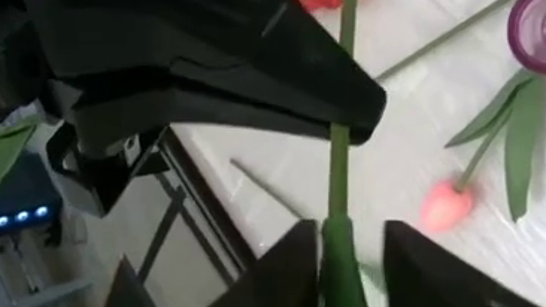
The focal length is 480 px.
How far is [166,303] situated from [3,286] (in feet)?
4.119

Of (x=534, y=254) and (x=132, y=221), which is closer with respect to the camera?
(x=534, y=254)

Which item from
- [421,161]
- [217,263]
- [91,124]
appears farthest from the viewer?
[217,263]

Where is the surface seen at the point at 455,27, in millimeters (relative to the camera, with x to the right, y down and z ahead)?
(124, -85, 320)

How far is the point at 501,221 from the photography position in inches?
12.65

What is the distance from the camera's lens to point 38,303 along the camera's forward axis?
10.494ft

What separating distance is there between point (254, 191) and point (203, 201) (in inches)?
3.37

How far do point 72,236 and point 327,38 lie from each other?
12.064ft

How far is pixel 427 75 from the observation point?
1.127ft

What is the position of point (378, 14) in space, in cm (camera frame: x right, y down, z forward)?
(8.0, -10.6, 36.4)

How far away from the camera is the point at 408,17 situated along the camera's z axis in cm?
34.6

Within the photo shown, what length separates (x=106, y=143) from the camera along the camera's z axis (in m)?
0.136

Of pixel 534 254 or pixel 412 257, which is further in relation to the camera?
pixel 534 254

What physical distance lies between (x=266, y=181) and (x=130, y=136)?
36.3 cm

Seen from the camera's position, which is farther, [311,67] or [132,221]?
[132,221]

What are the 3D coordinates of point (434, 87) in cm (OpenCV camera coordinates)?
(11.6, -4.8, 34.0)

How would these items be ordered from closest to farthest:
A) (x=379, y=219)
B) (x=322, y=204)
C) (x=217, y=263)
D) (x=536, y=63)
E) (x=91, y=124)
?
(x=91, y=124), (x=536, y=63), (x=379, y=219), (x=322, y=204), (x=217, y=263)

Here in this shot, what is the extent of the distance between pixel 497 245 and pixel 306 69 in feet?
0.887

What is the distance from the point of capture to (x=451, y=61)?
0.328 m

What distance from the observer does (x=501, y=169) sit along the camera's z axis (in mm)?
314

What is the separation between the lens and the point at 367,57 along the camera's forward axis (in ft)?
1.240

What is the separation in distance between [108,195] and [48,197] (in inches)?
140.97

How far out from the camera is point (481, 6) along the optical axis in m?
0.306
